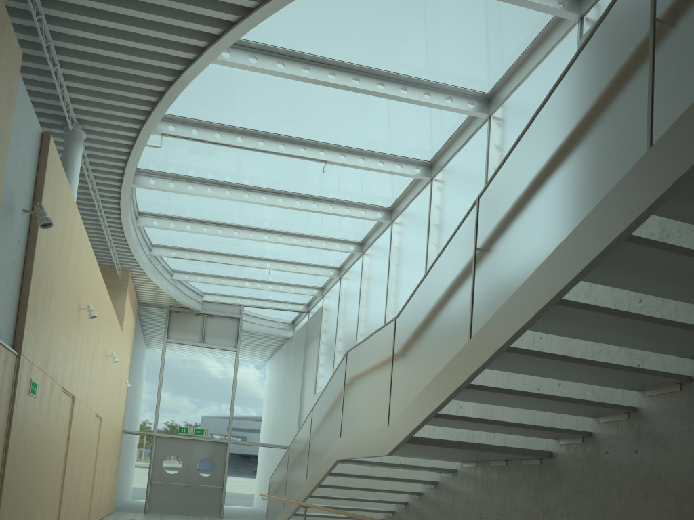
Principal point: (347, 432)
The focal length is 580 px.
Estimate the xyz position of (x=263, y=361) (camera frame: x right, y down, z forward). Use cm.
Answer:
(-239, -204, 1656)

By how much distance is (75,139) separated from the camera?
7.01 metres

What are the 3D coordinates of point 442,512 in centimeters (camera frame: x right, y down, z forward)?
(121, 102, 731)

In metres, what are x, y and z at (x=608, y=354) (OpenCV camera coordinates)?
(2.15, -0.64, 4.72)

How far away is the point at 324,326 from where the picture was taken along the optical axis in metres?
14.9

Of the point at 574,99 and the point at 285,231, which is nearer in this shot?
the point at 574,99

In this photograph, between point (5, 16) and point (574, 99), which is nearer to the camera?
point (574, 99)

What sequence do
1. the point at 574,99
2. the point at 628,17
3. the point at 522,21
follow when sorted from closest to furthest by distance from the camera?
the point at 628,17, the point at 574,99, the point at 522,21

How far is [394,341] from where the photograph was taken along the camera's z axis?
514 cm

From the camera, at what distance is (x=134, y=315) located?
49.1ft

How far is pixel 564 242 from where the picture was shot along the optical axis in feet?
9.42

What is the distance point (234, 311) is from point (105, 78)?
10.2 m

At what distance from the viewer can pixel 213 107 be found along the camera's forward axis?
751cm

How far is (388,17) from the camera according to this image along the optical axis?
5.92m

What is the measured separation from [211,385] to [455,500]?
1063 cm

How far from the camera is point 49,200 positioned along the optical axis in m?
5.48

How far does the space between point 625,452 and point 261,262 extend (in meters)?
10.5

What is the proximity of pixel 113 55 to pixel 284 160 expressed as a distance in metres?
3.31

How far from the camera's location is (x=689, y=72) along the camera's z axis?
2250mm

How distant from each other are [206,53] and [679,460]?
224 inches

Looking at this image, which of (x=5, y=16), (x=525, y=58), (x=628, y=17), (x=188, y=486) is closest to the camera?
(x=628, y=17)

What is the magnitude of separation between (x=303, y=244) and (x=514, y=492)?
25.9 feet

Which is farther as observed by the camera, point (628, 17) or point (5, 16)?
point (5, 16)
